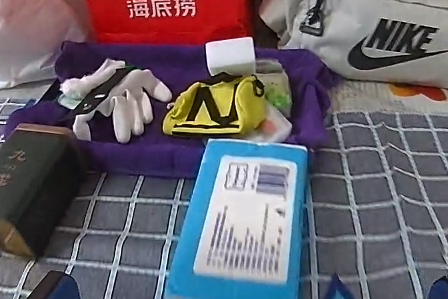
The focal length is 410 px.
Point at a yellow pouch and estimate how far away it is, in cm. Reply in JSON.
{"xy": [216, 107], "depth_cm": 44.6}
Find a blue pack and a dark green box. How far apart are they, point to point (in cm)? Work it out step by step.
Blue pack: pixel (243, 231), depth ≈ 29.3 cm
Dark green box: pixel (23, 187), depth ≈ 31.6 cm
Gap in the image plane ≈ 19.4 cm
Depth gap = 31.6 − 29.3 = 2.3 cm
Distance = √(gap in the image plane² + depth gap²) = √(19.4² + 2.3²) = 19.5 cm
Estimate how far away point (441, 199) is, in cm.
38.7
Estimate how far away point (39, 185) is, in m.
0.33
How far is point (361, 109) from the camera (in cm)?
49.5
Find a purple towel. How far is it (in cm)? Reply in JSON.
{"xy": [300, 118], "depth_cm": 44.0}
